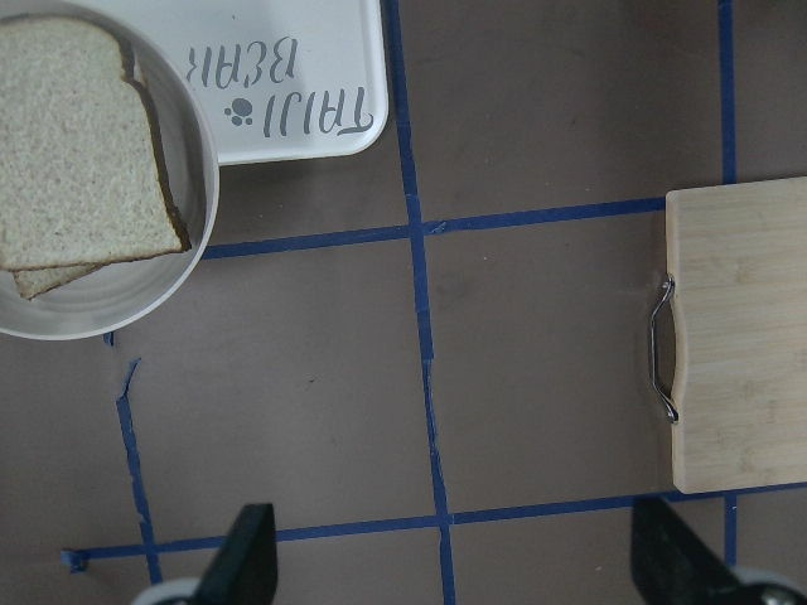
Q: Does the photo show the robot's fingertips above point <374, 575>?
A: Yes.
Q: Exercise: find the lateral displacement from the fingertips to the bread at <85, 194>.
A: The side offset from the fingertips to the bread at <85, 194> works out to 17.7 cm left.
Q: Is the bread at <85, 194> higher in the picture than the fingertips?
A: Yes.
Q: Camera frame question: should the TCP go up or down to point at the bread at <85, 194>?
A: To point right at the bread at <85, 194>, the image-frame shift for the gripper is up.
